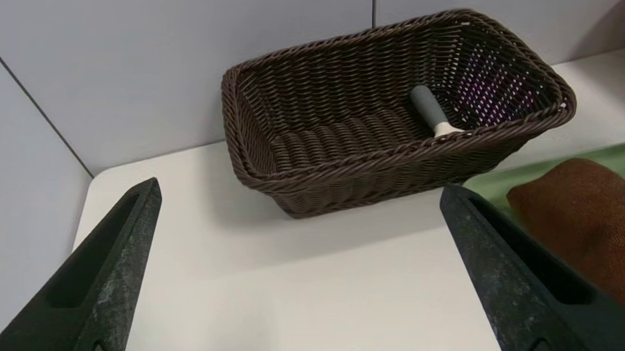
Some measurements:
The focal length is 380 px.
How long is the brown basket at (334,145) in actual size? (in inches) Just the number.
11.6
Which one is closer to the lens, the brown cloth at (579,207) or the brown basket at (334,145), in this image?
brown cloth
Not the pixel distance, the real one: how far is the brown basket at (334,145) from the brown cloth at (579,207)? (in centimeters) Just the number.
23.8
